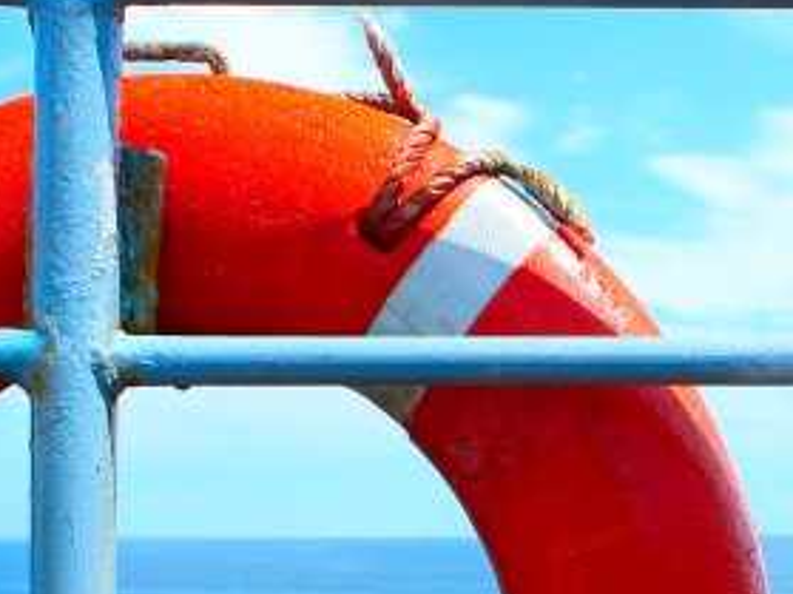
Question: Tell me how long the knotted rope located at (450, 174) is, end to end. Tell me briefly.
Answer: 0.17 m.

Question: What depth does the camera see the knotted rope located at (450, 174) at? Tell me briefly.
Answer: Maybe 1.84 m.

